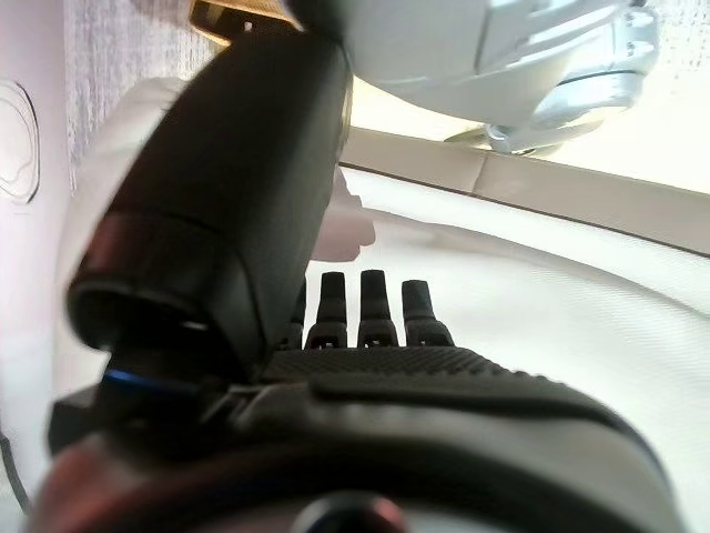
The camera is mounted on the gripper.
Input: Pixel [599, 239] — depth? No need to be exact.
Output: ~34 cm
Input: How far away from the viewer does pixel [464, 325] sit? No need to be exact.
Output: ~29 cm
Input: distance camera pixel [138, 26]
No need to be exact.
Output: ~111 cm
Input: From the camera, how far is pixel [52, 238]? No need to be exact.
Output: ~164 cm
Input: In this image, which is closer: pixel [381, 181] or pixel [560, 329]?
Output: pixel [560, 329]
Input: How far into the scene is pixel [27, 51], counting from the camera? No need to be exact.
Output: ~144 cm
